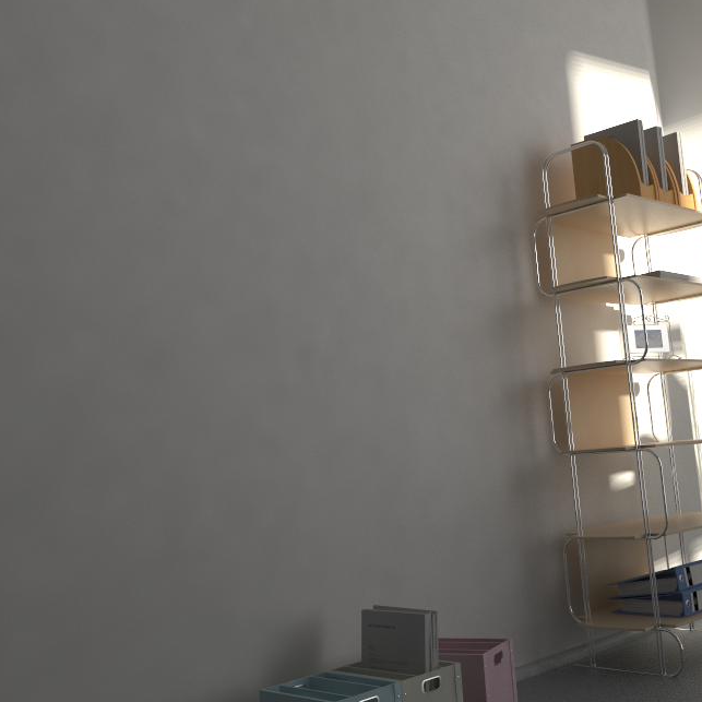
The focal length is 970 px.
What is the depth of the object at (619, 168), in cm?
319.0
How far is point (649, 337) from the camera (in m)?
3.08
